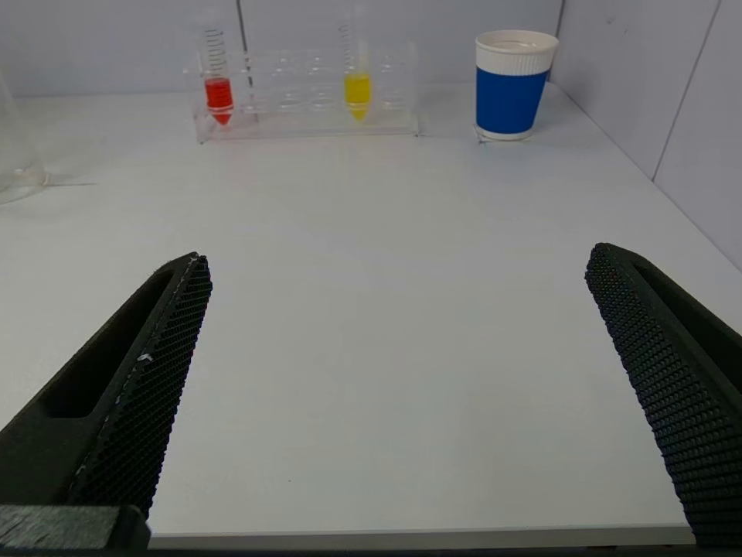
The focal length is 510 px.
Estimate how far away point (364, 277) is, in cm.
34.8
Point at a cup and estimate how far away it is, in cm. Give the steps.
Location: (515, 52)
Opposite edges: (476, 85), (543, 85)
Size in the image = 543 - 476 = 67 px
Real size ≈ 6.3 cm
Depth = focal length * real size / size in the image = 510 * 6.3 / 67 = 48.0 cm
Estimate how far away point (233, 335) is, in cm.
30.7
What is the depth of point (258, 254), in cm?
37.3
